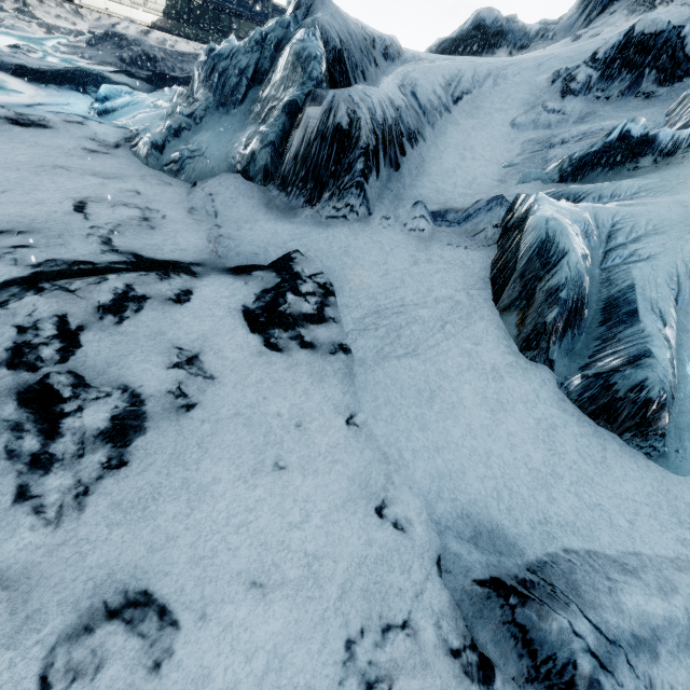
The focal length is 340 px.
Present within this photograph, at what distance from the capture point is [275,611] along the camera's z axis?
307 cm

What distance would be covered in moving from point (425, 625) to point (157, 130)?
14.6 metres

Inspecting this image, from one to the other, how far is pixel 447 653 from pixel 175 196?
34.3 feet

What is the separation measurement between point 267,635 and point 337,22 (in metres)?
15.3

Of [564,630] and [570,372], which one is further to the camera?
[570,372]

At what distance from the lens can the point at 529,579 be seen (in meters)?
3.50

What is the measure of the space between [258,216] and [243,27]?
3820 centimetres

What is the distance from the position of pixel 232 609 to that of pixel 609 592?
363cm

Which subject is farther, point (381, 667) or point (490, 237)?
point (490, 237)

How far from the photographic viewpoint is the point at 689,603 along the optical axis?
3.44 m

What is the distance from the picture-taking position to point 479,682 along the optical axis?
307 centimetres

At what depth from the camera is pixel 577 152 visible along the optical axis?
7.66m

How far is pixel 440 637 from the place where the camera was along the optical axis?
10.5ft

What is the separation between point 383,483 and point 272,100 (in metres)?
10.5

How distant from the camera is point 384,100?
27.1 ft

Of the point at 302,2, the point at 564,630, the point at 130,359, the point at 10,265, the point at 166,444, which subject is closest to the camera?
the point at 564,630

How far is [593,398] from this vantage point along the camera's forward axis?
15.5 ft

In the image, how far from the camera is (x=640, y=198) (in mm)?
6523

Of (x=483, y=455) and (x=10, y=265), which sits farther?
(x=10, y=265)

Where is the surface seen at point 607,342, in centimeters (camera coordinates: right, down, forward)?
(383, -4, 503)

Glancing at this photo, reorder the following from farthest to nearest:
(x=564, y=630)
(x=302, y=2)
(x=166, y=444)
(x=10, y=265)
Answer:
1. (x=302, y=2)
2. (x=10, y=265)
3. (x=166, y=444)
4. (x=564, y=630)

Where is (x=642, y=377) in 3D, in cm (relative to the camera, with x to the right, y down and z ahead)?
(371, 41, 431)

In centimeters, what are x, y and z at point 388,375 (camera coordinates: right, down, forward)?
(68, 48, 537)
